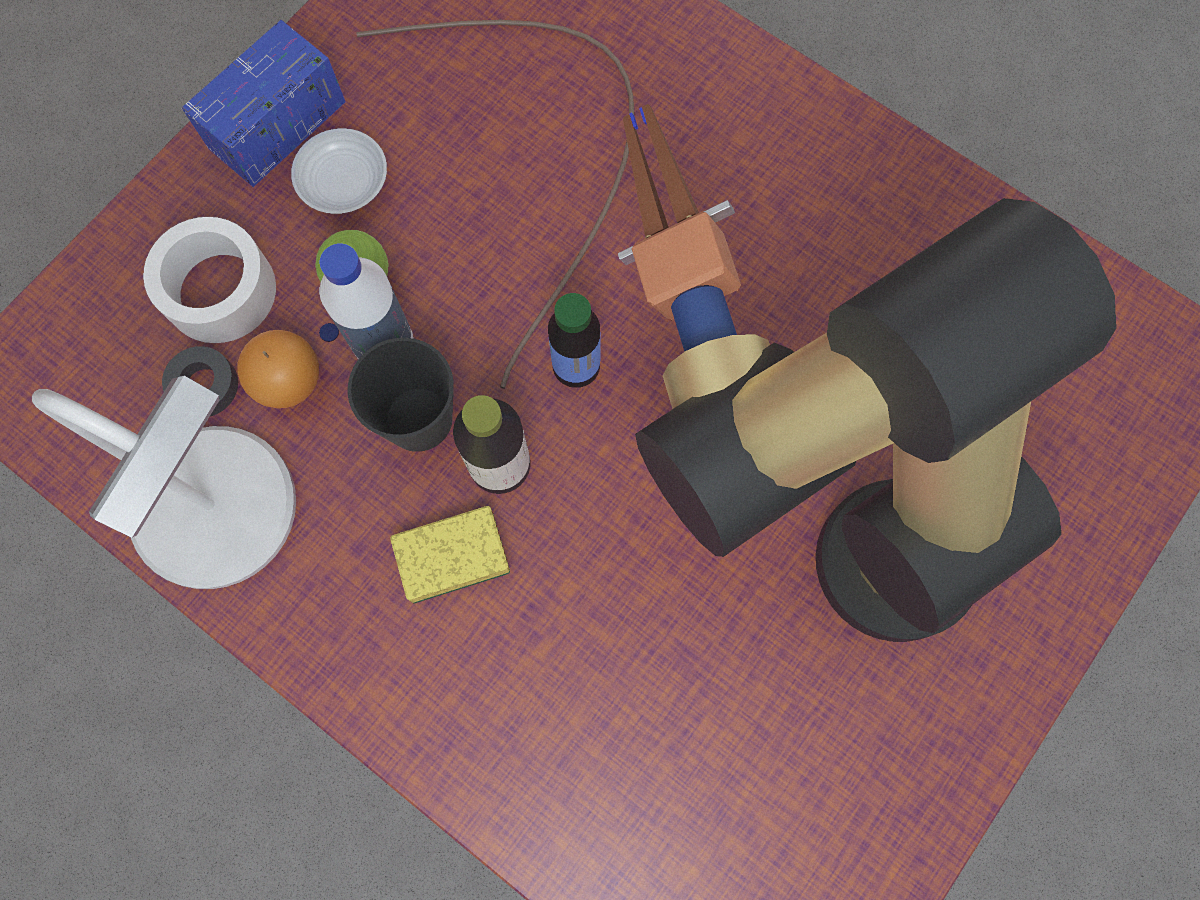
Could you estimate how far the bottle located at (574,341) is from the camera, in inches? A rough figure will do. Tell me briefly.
The depth of the bottle located at (574,341) is 34 inches.
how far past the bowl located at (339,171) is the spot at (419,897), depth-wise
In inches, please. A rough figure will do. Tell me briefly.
Depth-wise, the spot at (419,897) exceeds the bowl located at (339,171) by 17 inches.
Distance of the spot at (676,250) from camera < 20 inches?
No.
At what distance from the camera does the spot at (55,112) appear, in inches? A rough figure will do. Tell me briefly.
Along the camera's viewing axis, the spot at (55,112) is 71 inches out.
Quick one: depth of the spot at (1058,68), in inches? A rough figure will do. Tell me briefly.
Measured from the camera, the spot at (1058,68) is 72 inches away.
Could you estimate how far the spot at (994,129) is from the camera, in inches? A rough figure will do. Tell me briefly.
The estimated depth of the spot at (994,129) from the camera is 70 inches.
